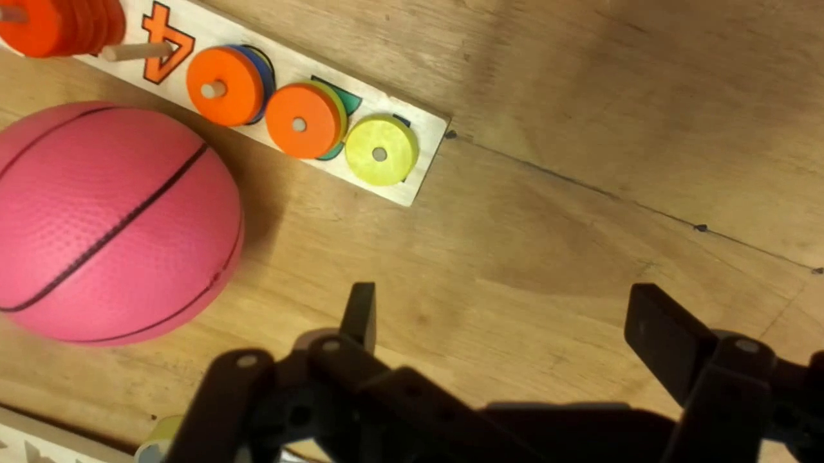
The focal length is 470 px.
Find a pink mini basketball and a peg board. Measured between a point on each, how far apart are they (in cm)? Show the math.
Pink mini basketball: at (121, 214), depth ≈ 19.1 cm
Peg board: at (184, 23), depth ≈ 23.8 cm
Gap across the image ≈ 9.8 cm
Depth gap = 23.8 - 19.1 = 4.7 cm
Total distance = √(gap across the image² + depth gap²) = √(9.8² + 4.7²) = 10.9 cm
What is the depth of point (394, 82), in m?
0.247
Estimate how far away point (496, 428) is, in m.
0.079
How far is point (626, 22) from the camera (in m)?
0.220
